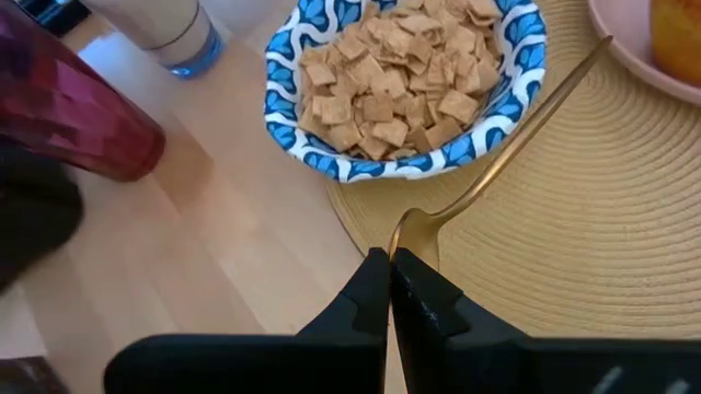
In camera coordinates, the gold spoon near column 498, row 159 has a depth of 23.6 cm.
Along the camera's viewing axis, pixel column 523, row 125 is 24.6 cm out.
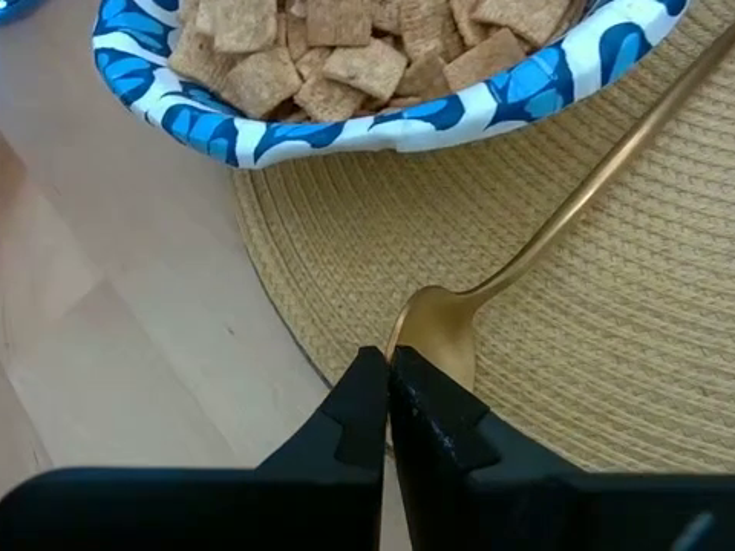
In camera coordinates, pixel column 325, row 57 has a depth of 14.6 cm.
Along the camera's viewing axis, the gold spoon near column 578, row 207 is 14.7 cm out.
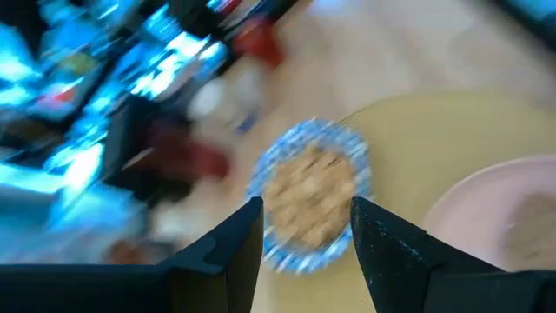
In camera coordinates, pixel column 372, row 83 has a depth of 38.4 cm.
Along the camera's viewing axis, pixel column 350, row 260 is 32.9 cm out.
